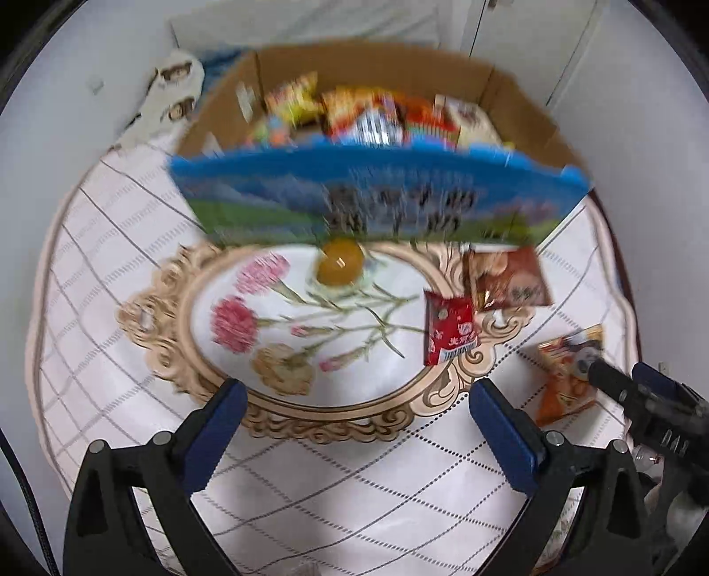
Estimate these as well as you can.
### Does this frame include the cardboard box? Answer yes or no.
Yes

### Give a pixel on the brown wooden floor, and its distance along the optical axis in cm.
Not in frame

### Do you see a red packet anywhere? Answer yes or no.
Yes

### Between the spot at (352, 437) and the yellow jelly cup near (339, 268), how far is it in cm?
14.1

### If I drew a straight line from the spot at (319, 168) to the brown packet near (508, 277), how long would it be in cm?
19.9

